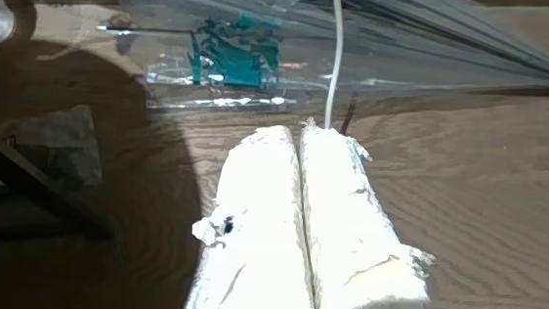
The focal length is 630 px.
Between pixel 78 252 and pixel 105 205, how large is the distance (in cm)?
6.5

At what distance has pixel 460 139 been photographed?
2.525 feet

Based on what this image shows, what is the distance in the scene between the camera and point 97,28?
32.62 inches

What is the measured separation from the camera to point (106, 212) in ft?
2.455

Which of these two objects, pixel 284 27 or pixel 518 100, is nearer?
pixel 284 27

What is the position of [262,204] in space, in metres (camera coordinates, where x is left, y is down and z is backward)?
(0.002, 0.008, -0.092)

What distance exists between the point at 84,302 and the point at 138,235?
10.0cm

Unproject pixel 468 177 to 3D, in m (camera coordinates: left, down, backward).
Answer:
(-0.229, 0.029, -0.757)

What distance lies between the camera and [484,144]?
767 mm

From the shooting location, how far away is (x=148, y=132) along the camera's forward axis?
78.2 centimetres

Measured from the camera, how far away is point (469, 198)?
2.463 ft

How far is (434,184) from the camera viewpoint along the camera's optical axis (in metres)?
0.756

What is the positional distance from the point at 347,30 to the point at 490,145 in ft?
0.769

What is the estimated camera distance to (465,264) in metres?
0.729

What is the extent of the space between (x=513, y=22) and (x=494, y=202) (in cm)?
23.8

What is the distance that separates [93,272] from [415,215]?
0.387 metres

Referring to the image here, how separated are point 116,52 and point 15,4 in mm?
162

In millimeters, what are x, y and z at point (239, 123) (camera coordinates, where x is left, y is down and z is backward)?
(45, -36, -783)

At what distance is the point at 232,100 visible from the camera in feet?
2.485
